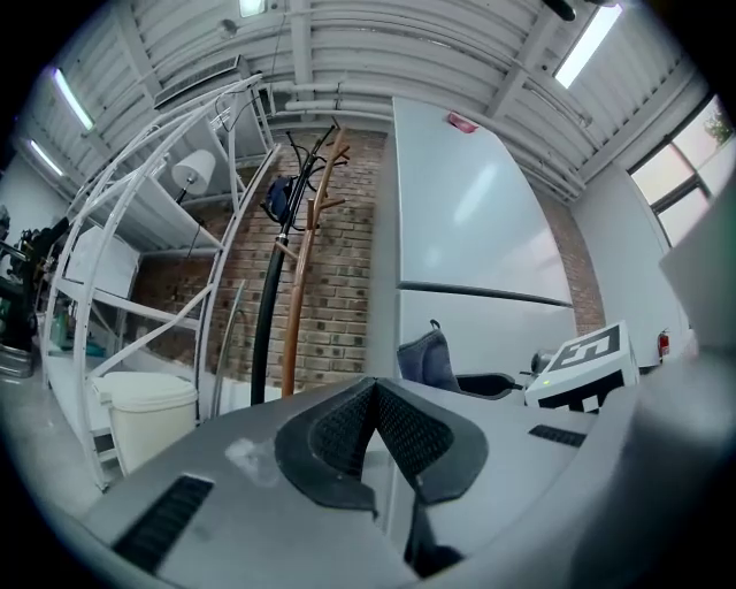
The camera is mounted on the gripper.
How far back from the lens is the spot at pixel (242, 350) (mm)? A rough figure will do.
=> Roughly 720 millimeters from the viewpoint.
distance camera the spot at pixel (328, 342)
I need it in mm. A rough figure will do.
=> Approximately 788 millimeters.
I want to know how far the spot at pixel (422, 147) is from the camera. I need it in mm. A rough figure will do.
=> Looks like 358 millimeters.
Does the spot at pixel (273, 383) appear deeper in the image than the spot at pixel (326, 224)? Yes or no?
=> no
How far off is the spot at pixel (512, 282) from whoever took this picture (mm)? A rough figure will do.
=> Close to 270 millimeters.
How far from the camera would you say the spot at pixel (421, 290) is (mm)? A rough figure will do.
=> Somewhere near 244 millimeters.
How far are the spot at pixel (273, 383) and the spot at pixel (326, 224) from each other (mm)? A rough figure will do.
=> Straight line: 887 millimeters.
